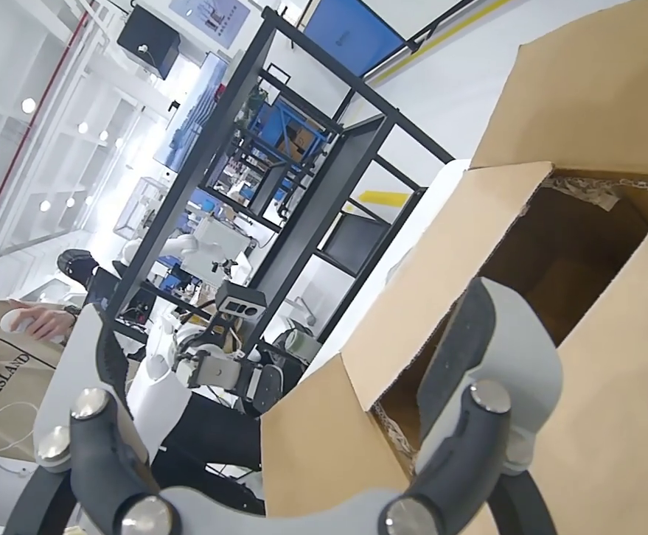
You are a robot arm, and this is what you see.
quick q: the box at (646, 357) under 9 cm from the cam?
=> No.
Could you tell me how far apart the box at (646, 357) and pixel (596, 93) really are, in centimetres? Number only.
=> 18.7
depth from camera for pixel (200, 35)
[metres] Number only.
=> 3.039
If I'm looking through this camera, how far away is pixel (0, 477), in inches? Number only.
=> 16.8
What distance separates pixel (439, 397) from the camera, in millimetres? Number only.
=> 82
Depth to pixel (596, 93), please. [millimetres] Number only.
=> 246
